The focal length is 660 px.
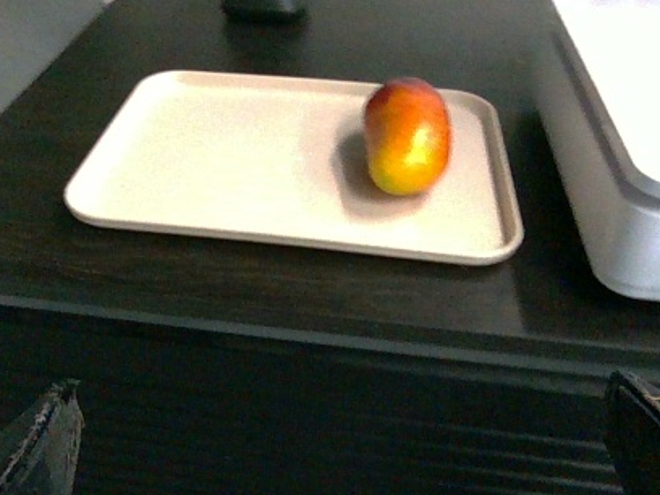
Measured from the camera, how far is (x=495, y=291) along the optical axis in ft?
1.31

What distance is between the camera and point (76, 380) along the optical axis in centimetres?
42.9

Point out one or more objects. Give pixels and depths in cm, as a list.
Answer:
- flat beige tray (233, 160): 48.9 cm
- dark red mango (408, 135): 43.6 cm

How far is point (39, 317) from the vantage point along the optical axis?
407mm

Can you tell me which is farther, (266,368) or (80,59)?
(80,59)

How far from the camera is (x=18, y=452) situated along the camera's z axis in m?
0.08

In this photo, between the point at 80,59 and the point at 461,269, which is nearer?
the point at 461,269

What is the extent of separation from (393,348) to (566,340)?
96 mm

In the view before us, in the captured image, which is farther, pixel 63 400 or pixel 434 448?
pixel 434 448

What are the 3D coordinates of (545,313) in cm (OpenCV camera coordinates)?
(12.4, 3.8, 38.7)

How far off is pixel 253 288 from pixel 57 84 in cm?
33.3

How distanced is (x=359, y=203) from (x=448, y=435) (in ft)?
0.54

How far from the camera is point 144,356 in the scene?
411mm

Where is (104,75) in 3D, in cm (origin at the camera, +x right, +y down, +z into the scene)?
(-21.4, -16.4, 60.1)

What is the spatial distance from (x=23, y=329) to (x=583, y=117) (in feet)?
1.28

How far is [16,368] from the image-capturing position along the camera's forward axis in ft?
1.42

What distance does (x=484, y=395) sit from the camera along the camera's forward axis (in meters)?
0.39

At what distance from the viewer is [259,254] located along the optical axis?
413 mm
